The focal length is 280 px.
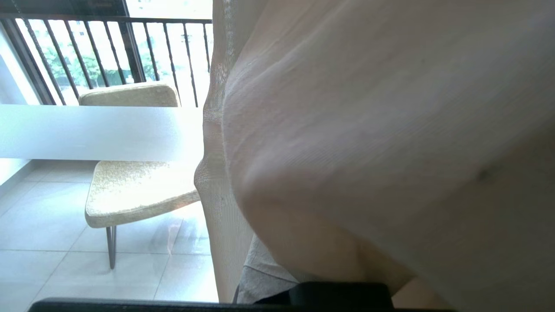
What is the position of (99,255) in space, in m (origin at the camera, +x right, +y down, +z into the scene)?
(-1.027, 0.526, 1.575)

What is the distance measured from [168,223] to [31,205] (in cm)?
96.0

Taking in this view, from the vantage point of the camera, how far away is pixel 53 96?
6.556 ft

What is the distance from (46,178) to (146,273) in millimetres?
1234

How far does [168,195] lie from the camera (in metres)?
1.41

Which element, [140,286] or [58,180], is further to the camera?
[58,180]

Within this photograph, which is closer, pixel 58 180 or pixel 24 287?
pixel 24 287

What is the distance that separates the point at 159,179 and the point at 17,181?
1.33 meters

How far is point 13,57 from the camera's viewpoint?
181.5 centimetres

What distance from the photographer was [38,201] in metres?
1.86

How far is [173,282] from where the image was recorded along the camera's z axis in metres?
1.46

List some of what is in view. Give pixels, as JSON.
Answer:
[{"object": "curtains", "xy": [369, 130]}]

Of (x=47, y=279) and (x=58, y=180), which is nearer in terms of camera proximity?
(x=47, y=279)

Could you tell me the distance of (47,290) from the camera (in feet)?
4.63

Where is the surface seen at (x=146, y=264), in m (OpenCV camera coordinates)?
(-0.738, 0.565, 1.536)

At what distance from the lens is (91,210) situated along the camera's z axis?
4.264 ft

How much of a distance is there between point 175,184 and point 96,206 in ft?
1.23

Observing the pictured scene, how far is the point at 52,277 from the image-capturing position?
1.47 meters
